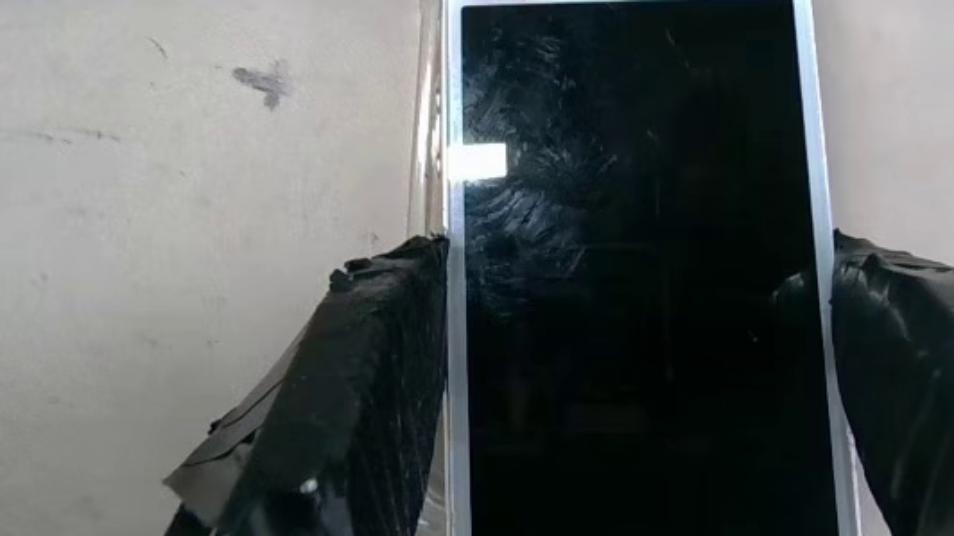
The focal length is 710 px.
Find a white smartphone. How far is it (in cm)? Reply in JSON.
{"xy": [651, 461], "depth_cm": 9.3}
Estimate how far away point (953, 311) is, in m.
0.07
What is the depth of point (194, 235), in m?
0.11
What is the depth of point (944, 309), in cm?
7.0
